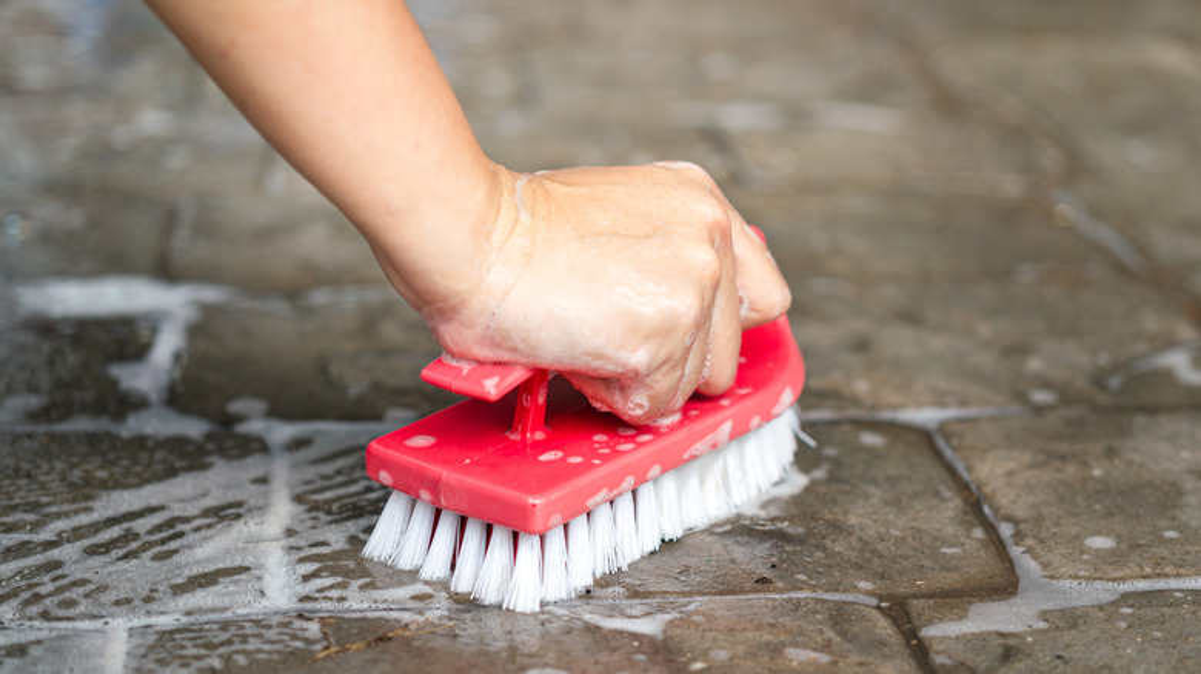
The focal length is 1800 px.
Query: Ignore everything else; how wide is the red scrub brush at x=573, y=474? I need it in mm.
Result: 62
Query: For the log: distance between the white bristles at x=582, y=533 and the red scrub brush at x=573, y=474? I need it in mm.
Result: 22
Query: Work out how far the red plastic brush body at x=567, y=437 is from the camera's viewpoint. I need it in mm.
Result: 541
